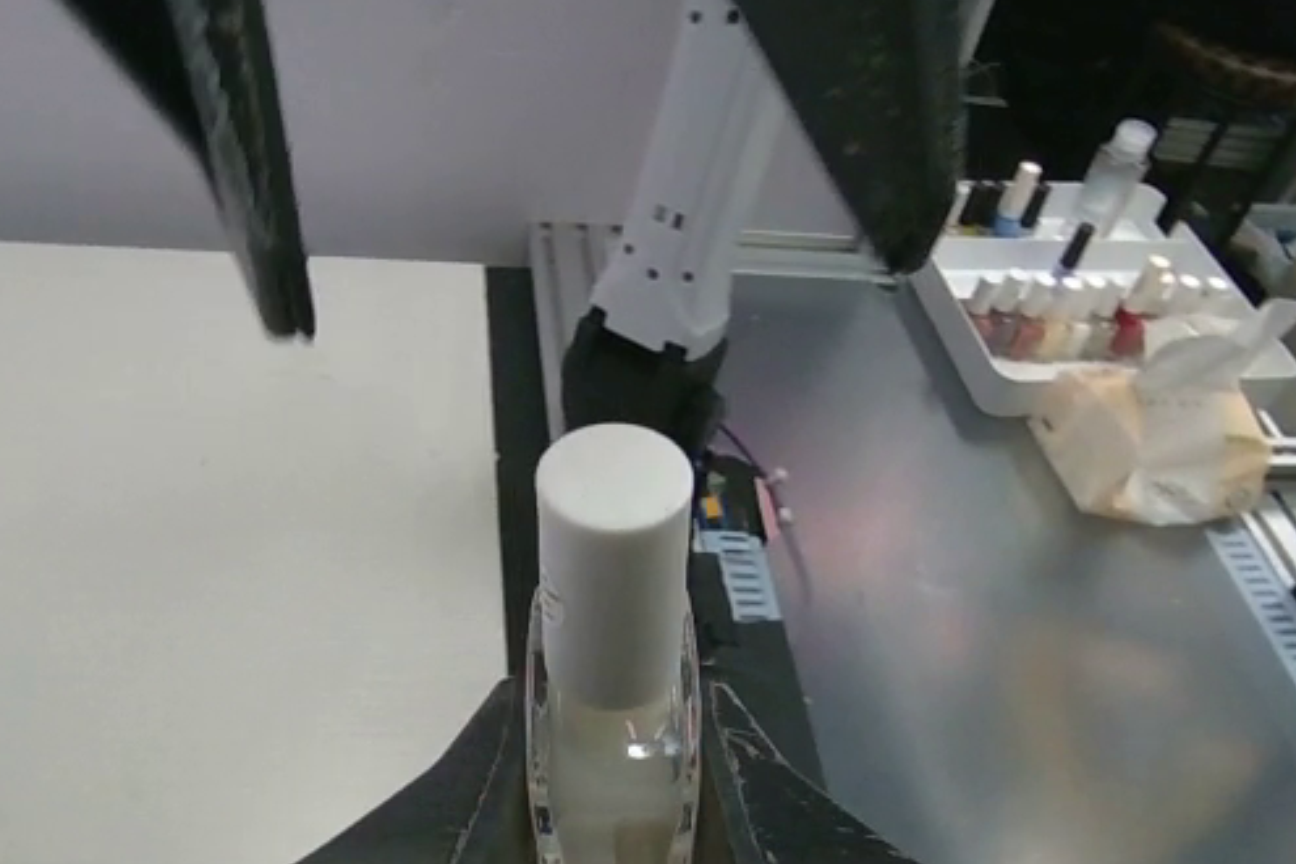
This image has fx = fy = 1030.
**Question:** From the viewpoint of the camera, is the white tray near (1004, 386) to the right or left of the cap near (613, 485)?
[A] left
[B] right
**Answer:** B

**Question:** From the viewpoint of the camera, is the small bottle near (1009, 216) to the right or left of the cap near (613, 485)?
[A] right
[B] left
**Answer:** A

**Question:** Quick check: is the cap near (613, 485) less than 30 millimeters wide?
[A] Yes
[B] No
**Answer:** A

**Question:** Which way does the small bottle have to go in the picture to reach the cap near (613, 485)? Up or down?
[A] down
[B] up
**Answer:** A

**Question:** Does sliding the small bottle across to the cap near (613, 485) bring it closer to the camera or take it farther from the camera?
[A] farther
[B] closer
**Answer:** B

